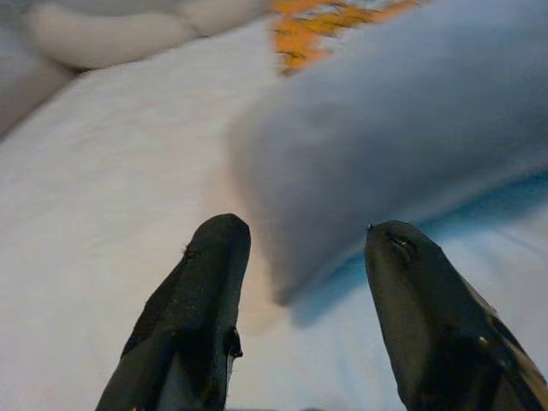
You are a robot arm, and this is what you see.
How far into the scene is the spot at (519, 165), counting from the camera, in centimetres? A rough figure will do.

29 centimetres

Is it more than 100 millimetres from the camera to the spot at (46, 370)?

Yep

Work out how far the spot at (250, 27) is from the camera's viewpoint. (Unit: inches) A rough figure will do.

37 inches

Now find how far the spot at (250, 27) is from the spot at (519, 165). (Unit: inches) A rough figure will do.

33 inches

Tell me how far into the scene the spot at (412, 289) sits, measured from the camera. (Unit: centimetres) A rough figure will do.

7 centimetres

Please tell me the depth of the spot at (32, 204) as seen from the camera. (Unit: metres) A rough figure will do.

0.54 metres

